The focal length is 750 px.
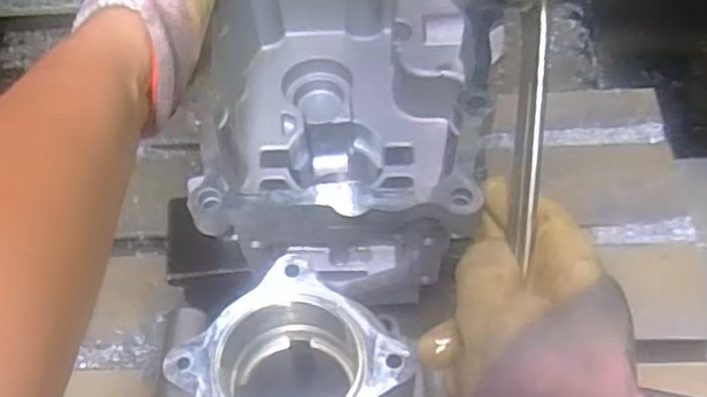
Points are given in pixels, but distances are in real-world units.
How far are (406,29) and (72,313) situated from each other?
332 mm

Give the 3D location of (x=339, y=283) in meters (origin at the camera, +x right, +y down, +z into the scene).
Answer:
(-0.010, 0.057, 0.499)

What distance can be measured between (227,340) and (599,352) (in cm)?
16.7

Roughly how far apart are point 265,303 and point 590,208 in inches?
15.79

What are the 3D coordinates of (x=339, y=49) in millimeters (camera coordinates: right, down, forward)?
(-12, -111, 576)

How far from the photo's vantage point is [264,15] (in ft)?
1.821

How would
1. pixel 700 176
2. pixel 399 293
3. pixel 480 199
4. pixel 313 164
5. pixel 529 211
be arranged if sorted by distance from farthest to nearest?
pixel 700 176, pixel 313 164, pixel 399 293, pixel 480 199, pixel 529 211

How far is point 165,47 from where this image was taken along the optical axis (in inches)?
15.77

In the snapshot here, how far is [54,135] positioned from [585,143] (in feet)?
1.732

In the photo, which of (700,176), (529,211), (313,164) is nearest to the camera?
(529,211)

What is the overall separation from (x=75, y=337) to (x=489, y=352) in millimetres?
162

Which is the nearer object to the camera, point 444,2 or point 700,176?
point 444,2

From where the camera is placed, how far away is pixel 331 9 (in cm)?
55.9

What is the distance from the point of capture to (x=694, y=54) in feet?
4.585

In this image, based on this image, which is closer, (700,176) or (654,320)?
(654,320)

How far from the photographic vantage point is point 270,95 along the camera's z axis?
54.6cm

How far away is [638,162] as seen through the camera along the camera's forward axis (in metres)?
0.697

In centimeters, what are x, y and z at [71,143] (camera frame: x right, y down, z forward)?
(-11.3, -2.2, 29.8)

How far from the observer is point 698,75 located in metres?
1.402

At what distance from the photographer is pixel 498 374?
297 mm

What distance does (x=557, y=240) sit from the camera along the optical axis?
0.343 metres

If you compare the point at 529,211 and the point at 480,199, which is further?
the point at 480,199

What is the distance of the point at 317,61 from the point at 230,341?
26.9 centimetres
